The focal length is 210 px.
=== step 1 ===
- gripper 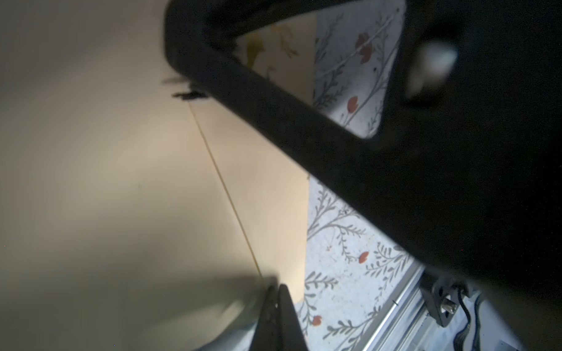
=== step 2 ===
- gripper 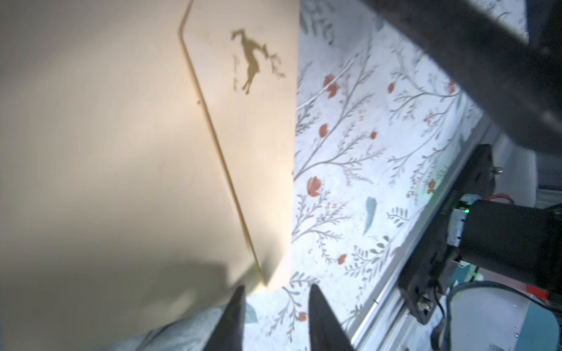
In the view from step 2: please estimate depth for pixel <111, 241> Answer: 7.5 centimeters
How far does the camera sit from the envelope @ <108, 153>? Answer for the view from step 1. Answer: 5.6 centimeters
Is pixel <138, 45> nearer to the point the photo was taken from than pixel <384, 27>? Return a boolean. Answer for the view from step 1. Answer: true
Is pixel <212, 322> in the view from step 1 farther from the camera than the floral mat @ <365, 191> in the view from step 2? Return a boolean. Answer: false
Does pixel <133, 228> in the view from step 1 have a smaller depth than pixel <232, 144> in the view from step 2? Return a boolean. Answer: true
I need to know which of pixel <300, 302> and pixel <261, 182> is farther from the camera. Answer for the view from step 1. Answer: pixel <300, 302>
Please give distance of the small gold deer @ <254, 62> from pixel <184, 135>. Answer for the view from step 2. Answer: 4.5 centimeters
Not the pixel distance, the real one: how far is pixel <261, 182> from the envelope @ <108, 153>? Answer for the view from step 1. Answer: 4.9 centimeters
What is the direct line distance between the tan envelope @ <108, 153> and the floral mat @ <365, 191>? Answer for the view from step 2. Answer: 14.7 centimeters
